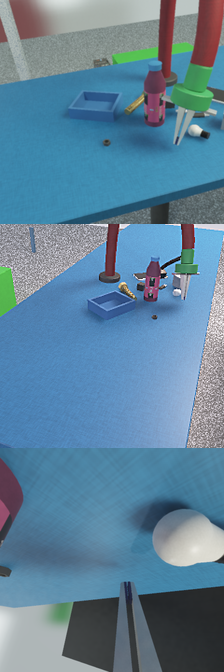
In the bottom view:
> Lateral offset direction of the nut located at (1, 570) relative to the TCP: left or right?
Left.
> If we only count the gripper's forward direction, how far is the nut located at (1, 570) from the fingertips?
0.043 m forward.
